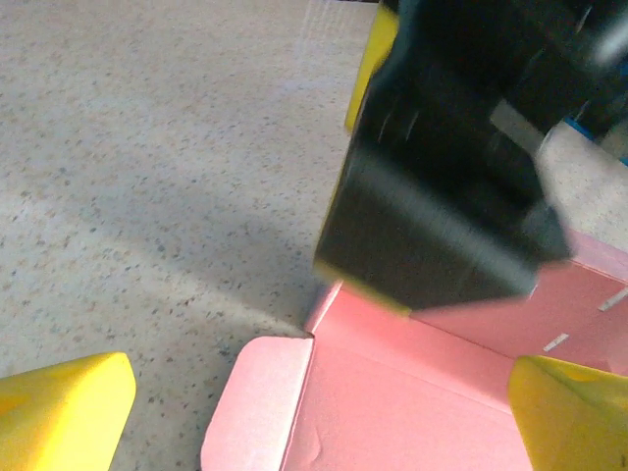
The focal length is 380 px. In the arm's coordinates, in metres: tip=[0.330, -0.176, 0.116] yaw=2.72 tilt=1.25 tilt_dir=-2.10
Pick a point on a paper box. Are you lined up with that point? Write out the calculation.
Paper box: pixel (392, 392)
Spot straight below the gripper: below the image
Gap right in the image: about 0.078 m
Gap up in the image: about 0.045 m
Image right, in the arm's axes = (cos(yaw), sin(yaw)) = (cos(2.72), sin(2.72)) = (-0.912, 0.409)
Image up, in the arm's axes = (-sin(yaw), cos(yaw)) = (-0.409, -0.912)
Move = gap right * image right + gap up * image up = 0.078 * (-0.912, 0.409) + 0.045 * (-0.409, -0.912) = (-0.090, -0.009) m
New position = tip + move = (0.330, -0.176) + (-0.090, -0.009) = (0.240, -0.185) m
Length of the move = sqrt((-0.090)^2 + (-0.009)^2) = 0.090 m
Lined up (within 0.02 m)? 0.090 >= 0.02, so no
